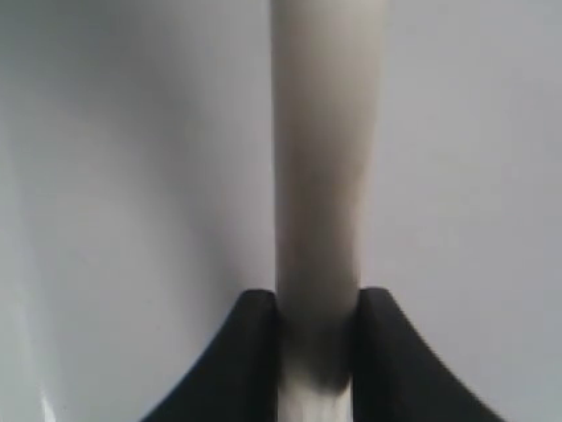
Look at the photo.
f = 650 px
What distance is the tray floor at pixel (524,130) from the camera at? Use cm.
about 15.4 centimetres
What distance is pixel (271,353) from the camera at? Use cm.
about 10.2 centimetres
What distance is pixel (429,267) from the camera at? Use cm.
about 16.4 centimetres
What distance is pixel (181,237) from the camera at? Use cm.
about 16.9 centimetres
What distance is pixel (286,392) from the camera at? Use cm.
about 11.3 centimetres
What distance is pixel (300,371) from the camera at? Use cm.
about 10.9 centimetres
